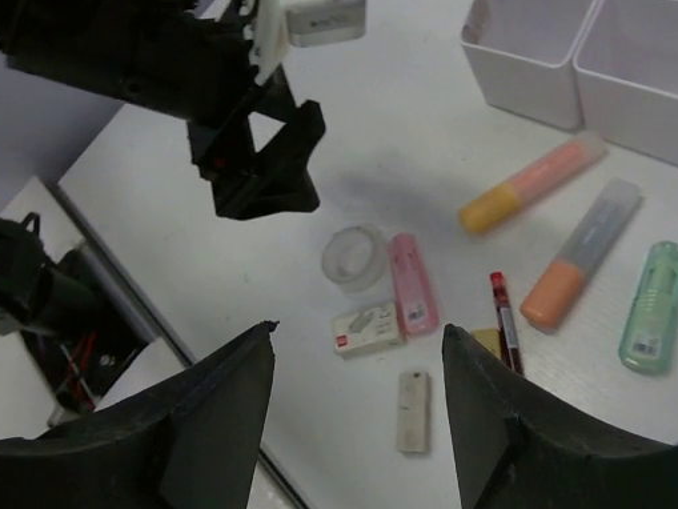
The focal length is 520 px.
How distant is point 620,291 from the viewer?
12.86 inches

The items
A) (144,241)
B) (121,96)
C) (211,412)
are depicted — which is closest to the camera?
(211,412)

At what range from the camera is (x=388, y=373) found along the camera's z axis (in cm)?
38.1

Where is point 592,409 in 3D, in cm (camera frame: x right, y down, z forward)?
(15.5, 9.5, 30.5)

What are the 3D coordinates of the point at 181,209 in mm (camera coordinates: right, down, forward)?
(-169, -48, 579)

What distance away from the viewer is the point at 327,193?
48.7cm

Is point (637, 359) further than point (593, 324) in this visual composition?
No

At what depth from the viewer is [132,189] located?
2.102 feet

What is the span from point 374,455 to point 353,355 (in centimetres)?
7.5

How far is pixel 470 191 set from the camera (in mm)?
414

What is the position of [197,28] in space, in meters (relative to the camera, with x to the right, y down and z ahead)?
(-0.076, -0.122, 0.290)

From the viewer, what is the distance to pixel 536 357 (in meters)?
0.335

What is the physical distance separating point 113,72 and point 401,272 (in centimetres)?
23.1

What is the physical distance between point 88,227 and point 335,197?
13.52 inches

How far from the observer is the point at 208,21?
0.991 feet

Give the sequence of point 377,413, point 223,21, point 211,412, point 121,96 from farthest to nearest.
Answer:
point 377,413 > point 223,21 > point 121,96 > point 211,412

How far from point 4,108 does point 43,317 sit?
0.341 meters

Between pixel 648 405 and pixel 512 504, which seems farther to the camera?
pixel 648 405

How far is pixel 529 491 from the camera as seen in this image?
0.204 feet

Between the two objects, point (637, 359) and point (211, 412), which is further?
point (637, 359)

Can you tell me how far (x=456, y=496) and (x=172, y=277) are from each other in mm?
350

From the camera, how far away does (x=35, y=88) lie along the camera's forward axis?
703 millimetres

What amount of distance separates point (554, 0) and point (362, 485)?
0.362 meters
